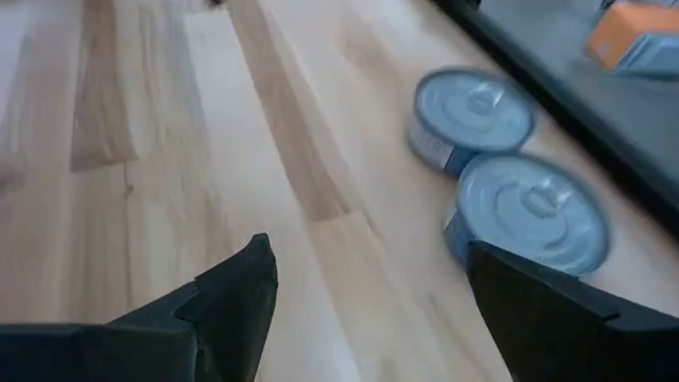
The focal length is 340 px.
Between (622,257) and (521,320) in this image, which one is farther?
(622,257)

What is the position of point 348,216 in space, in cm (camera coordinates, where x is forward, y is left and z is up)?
(21.6, -0.2, -1.5)

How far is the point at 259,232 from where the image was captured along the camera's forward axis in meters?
0.204

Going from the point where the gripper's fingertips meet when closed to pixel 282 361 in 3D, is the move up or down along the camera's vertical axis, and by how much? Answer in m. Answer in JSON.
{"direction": "down", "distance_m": 0.062}

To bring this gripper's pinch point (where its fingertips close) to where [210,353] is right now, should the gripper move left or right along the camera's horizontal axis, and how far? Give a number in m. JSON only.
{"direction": "left", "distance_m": 0.035}

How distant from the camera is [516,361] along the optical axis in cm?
8.3

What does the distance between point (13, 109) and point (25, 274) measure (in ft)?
0.471

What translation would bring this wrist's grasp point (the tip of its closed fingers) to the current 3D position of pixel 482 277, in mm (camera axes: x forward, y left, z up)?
(-12, -28, -5)

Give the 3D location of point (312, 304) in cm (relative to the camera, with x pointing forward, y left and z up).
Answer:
(18.1, 1.7, -5.8)

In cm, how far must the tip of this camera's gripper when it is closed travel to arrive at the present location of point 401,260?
9.6

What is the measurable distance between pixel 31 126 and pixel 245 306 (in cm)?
26.4

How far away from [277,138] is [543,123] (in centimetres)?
21.8

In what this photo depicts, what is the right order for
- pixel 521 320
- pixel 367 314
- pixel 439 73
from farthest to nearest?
pixel 439 73 → pixel 367 314 → pixel 521 320

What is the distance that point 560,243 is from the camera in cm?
17.6

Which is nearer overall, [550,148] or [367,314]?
[367,314]

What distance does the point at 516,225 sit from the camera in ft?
0.598

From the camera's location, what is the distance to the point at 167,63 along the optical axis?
0.294 metres

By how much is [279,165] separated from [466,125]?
12.7cm

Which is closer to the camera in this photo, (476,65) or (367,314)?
(367,314)

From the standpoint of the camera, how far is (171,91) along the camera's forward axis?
272 mm

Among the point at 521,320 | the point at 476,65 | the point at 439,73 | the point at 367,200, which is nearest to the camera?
the point at 521,320

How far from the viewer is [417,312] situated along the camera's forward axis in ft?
0.599

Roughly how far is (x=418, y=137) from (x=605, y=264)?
139 mm

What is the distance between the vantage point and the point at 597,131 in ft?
0.875

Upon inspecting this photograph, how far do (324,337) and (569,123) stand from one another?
25.8 cm

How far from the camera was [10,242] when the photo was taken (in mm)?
188

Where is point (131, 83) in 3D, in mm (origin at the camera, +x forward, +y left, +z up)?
(274, 171, 88)
